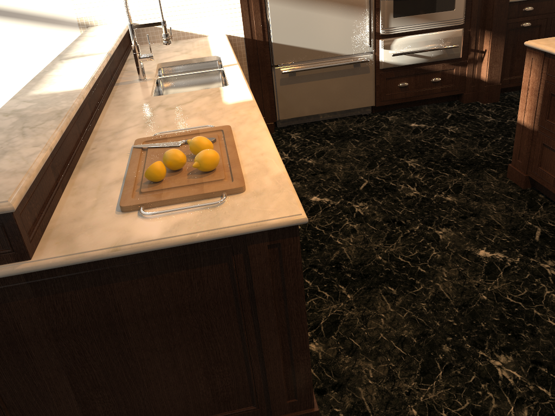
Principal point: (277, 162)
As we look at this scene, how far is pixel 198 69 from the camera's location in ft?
10.6

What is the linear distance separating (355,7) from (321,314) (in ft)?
8.78

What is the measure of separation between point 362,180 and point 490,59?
190 cm

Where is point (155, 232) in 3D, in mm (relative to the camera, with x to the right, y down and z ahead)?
(-336, 193, 1319)

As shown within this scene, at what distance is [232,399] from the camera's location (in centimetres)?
163

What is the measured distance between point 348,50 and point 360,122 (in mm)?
655

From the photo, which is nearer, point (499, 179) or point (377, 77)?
point (499, 179)

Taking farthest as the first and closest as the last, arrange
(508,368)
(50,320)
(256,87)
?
(256,87) → (508,368) → (50,320)

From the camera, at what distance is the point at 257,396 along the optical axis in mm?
1636

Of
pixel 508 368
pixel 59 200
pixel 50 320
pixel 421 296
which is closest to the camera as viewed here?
pixel 50 320

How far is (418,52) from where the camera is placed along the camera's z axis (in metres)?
4.12

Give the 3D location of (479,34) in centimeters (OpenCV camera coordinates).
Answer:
(179, -114, 425)

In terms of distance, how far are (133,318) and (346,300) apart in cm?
118

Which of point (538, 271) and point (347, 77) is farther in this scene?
point (347, 77)

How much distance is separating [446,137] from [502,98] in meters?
1.10

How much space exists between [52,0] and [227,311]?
3.07m

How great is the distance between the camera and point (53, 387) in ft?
4.84

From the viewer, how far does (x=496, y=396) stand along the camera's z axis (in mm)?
1773

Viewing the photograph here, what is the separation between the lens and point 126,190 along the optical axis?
1516 mm

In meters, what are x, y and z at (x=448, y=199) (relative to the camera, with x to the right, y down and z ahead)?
(1.08, 0.23, 3.02)

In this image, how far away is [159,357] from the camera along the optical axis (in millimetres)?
1499

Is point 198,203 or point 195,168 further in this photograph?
point 195,168

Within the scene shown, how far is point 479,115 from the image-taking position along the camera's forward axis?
13.8 ft
